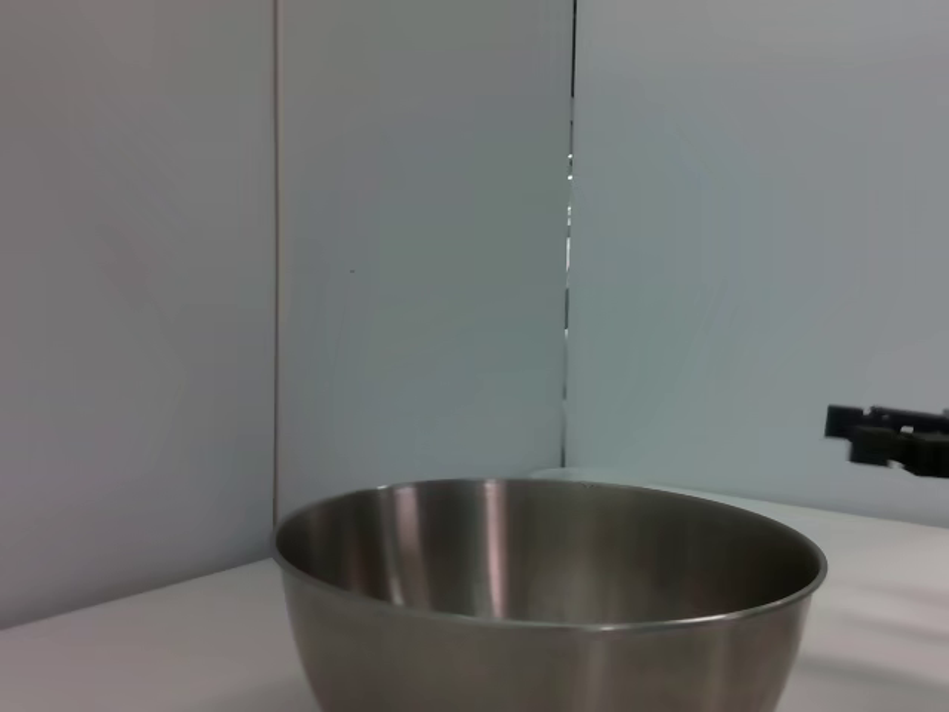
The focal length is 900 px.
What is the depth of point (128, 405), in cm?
55.3
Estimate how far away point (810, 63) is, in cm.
81.0
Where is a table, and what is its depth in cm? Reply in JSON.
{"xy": [132, 654], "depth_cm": 46.4}
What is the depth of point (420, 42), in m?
0.747
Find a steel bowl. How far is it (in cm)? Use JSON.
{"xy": [547, 601], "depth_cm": 43.3}
